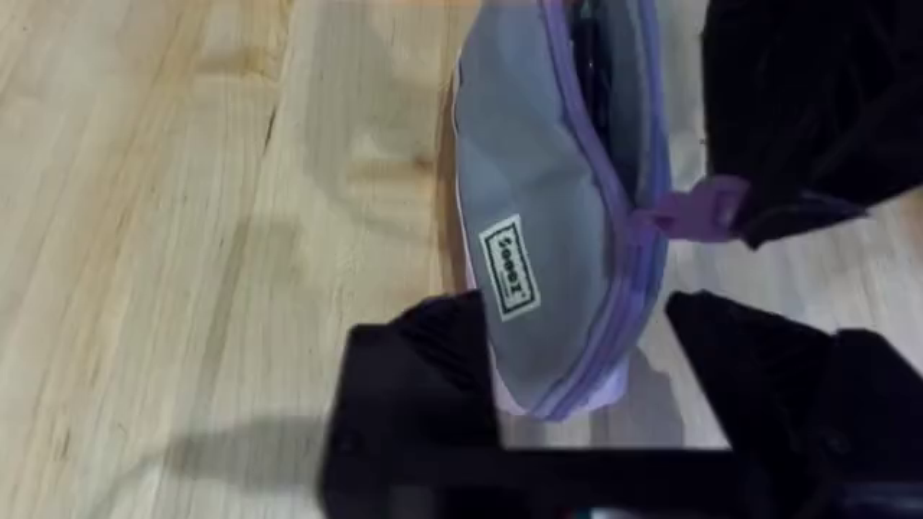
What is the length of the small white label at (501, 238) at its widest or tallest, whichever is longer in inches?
1.6

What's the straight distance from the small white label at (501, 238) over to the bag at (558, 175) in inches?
1.4

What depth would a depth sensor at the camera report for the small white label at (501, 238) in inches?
8.6

